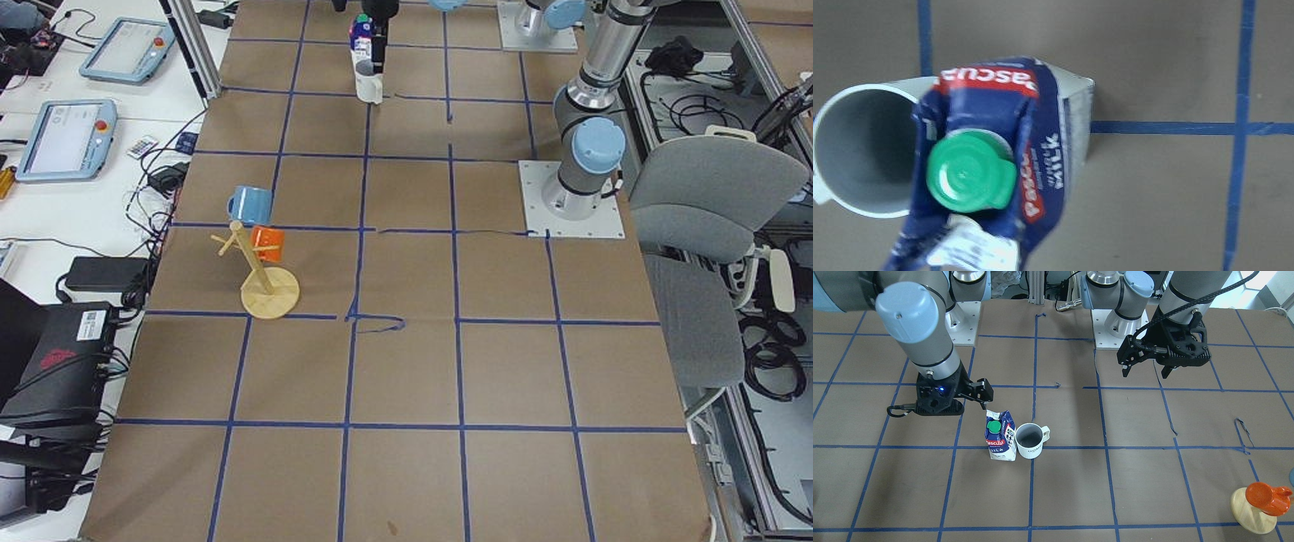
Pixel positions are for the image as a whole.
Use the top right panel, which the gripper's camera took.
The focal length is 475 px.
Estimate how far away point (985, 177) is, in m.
0.18
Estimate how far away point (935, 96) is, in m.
0.19
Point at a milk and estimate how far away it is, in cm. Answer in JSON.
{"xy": [991, 169], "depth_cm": 17.8}
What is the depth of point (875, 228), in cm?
39.7
